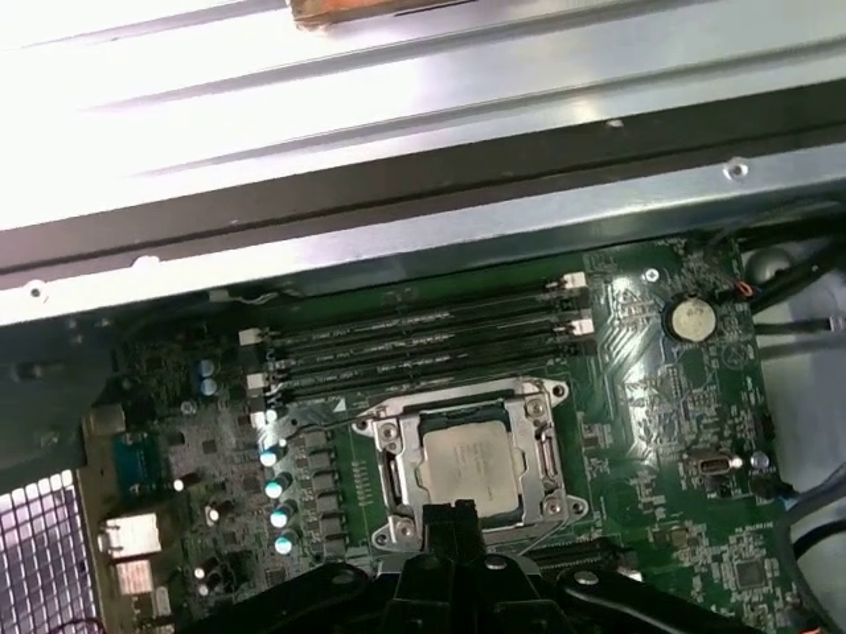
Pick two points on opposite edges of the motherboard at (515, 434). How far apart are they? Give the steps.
Real size ≈ 30.4 cm
Edge pixels: (121, 433), (772, 435)
Apparent size = √((772 - 121)² + (435 - 433)²) = 651 px
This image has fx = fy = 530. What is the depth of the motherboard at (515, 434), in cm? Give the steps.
Depth = focal length · real size / apparent size = 530 · 30.4 / 651 = 24.7 cm
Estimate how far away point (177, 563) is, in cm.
24.5
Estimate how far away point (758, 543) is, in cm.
24.4
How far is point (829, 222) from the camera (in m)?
0.26
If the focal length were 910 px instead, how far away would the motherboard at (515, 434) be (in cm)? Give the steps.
Depth = focal length · real size / apparent size = 910 · 30.4 / 651 = 42.5 cm
